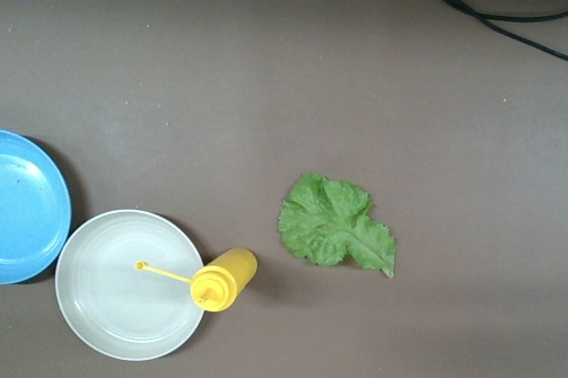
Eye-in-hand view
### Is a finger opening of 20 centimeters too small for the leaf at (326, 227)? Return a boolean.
False

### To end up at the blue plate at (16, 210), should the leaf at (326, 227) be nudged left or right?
Left

